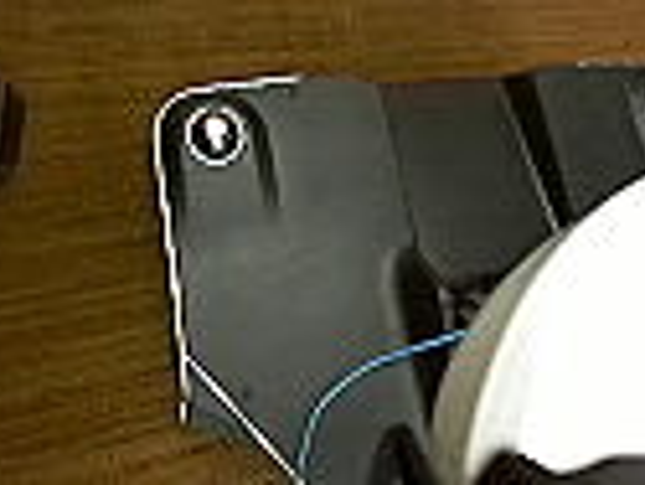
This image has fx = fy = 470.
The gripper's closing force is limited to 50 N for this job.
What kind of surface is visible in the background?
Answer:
A brown wood-grain surface
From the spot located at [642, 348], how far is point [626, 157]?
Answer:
50.3 centimetres.
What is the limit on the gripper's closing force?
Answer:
The gripper's closing force is limited to 50 N.
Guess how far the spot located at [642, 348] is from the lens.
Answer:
12.7 centimetres.
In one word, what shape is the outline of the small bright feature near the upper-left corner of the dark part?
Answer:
Circular
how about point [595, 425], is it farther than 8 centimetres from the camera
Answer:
Yes.
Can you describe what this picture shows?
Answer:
A dark grey part with a rounded corner lies over a brown wood-grain surface, with a thin blue cable curving across it and a large white rounded object at the right.
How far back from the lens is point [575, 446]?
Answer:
12.5 centimetres.
